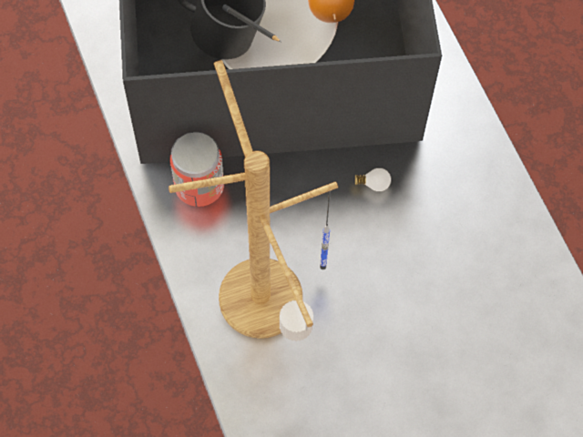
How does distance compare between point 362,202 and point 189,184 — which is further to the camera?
point 362,202

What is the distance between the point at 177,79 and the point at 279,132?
20.1cm

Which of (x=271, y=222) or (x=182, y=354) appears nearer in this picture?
(x=271, y=222)

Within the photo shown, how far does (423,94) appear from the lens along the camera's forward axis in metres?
1.592

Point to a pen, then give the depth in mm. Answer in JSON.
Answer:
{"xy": [324, 248], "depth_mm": 1515}

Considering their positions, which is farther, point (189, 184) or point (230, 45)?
point (230, 45)

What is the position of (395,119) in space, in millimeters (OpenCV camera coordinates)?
(142, -135, 1647)

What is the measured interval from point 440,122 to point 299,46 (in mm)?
228

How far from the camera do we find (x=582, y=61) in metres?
2.675

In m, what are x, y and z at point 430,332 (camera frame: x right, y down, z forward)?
(0.183, 0.150, 1.588)

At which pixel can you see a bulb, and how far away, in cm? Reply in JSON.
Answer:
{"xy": [374, 179], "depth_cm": 165.1}

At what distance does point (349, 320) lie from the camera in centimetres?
159.4

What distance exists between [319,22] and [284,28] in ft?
0.171

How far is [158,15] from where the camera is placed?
179.2 centimetres

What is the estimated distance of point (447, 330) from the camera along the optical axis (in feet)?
5.216

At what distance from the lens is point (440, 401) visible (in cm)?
154.9

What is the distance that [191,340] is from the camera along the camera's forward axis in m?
1.579

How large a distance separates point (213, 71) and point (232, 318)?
324 mm

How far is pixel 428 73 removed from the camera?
1.545m
